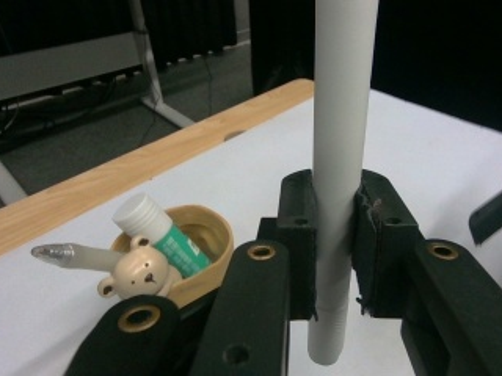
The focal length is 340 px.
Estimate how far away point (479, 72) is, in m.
0.998
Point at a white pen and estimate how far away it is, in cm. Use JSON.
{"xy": [71, 256], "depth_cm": 15.4}
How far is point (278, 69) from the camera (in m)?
1.512
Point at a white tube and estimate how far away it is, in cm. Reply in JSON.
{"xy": [344, 16], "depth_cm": 7.2}
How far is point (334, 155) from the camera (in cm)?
8.6
